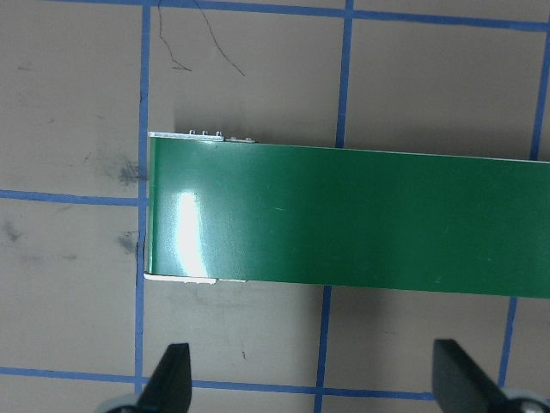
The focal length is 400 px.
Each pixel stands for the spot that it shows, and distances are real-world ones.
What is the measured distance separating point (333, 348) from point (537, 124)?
0.381 meters

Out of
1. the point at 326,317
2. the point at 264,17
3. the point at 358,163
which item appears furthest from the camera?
the point at 326,317

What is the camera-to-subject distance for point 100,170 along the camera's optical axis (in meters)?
0.497

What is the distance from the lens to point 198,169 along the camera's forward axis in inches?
16.81

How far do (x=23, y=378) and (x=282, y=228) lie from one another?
16.28 inches

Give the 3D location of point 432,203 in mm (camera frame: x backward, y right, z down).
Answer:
(-430, 167, -3)

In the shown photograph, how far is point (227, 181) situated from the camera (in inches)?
16.88

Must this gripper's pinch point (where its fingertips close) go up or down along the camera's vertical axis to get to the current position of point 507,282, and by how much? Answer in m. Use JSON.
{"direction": "down", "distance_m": 0.027}

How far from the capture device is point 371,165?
1.398 feet

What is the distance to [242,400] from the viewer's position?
0.531 metres

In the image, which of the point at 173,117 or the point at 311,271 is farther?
the point at 173,117

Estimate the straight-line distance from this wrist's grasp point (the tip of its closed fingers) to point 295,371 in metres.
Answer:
0.399

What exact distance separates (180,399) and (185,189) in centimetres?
31.8

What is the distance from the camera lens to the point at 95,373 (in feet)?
1.731

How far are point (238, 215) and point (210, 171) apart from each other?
56 mm

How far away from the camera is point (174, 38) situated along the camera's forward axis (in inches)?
18.81

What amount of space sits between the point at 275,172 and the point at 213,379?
0.297 metres

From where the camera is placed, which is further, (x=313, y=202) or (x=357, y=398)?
(x=357, y=398)

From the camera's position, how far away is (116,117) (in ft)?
1.604

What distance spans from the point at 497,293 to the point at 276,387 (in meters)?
0.298

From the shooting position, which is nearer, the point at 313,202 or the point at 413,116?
the point at 313,202

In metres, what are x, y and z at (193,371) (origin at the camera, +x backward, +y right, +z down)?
(-0.527, -0.113, 0.219)

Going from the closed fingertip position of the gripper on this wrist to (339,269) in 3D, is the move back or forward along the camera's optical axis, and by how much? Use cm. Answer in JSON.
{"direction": "forward", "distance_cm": 27.7}

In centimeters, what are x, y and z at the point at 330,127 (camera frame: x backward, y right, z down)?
(-48.9, 6.4, -9.6)

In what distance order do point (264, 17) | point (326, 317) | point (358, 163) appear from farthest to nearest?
point (326, 317) > point (264, 17) > point (358, 163)

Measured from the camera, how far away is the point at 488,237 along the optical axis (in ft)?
1.426

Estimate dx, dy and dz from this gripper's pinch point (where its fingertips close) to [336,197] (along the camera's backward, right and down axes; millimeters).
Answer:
(-270, 51, -68)
